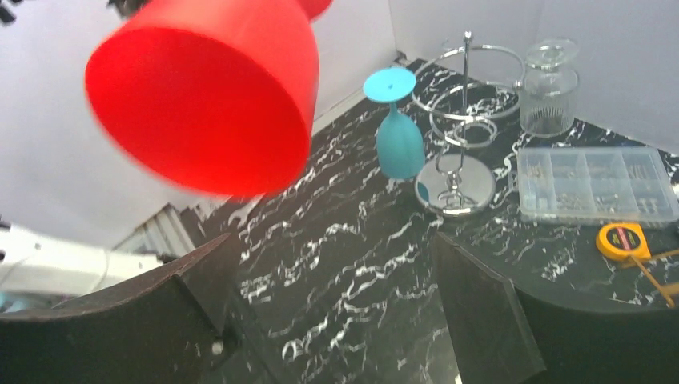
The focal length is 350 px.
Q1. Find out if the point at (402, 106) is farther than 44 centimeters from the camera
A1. yes

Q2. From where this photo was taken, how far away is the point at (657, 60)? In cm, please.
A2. ~52.2 centimeters

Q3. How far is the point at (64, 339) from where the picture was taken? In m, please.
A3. ~0.057 meters

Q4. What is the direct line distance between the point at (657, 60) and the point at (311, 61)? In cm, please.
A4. ~64.3 centimeters

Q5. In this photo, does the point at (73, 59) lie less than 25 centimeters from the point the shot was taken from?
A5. no

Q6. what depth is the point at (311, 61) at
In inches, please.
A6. ~5.5 inches

